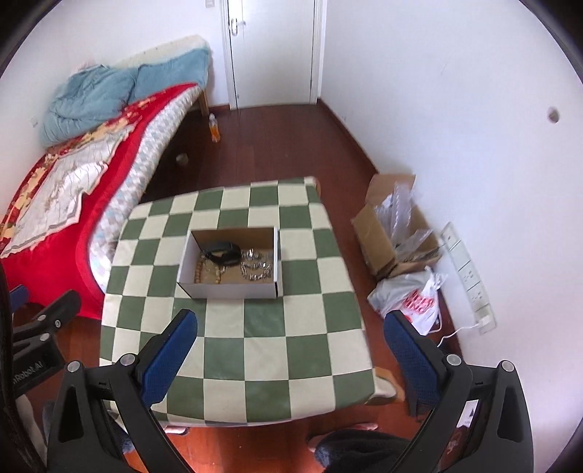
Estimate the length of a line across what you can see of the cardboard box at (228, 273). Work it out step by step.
Real size ≈ 13.7 cm
Endpoints: (228, 228), (229, 299)
Apparent size = √((229 − 228)² + (299 − 228)²) = 71 px
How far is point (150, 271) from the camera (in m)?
0.442
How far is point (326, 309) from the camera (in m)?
0.406
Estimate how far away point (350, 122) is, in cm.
148.2
